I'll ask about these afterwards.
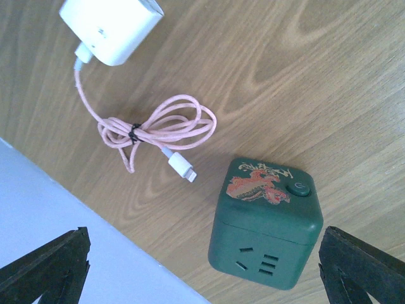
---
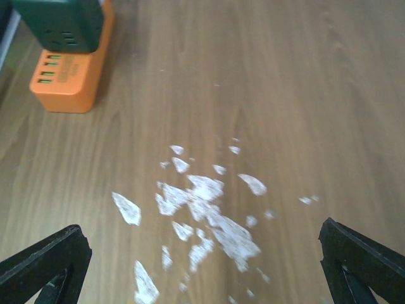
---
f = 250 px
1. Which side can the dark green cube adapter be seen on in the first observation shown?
right
